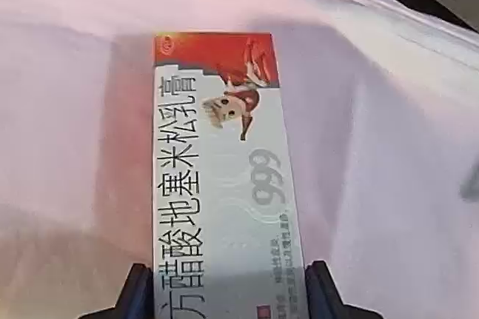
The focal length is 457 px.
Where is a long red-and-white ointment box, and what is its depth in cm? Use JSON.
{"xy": [226, 221], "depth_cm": 12.3}
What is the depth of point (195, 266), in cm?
11.6
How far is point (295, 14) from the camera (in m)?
0.173
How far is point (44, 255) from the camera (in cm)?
13.5
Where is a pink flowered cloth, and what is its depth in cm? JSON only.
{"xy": [12, 72], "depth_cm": 15.7}
